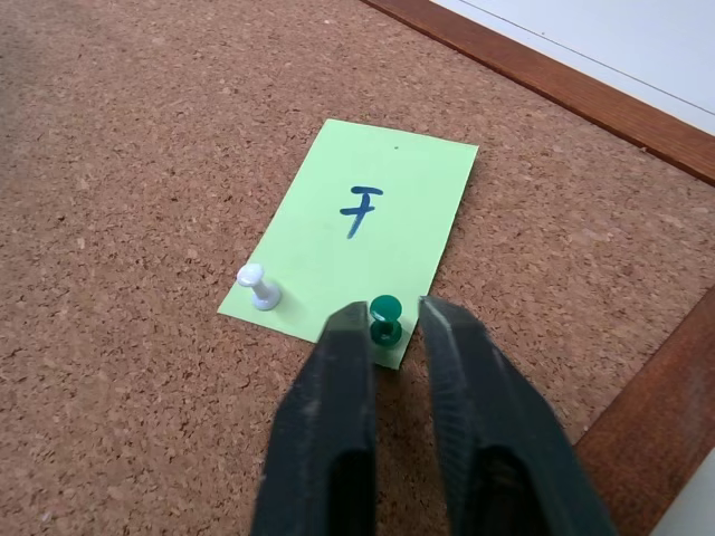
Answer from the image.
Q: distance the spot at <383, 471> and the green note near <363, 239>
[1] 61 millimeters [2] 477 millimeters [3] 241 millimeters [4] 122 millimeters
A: 1
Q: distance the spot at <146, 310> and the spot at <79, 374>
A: 22 millimeters.
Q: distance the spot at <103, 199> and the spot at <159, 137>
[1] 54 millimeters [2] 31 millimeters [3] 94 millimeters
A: 2
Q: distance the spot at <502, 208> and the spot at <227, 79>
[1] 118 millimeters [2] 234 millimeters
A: 1
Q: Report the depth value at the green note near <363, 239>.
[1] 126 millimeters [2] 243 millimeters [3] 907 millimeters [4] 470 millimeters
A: 1
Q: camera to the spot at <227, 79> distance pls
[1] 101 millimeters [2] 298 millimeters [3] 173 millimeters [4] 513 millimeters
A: 3
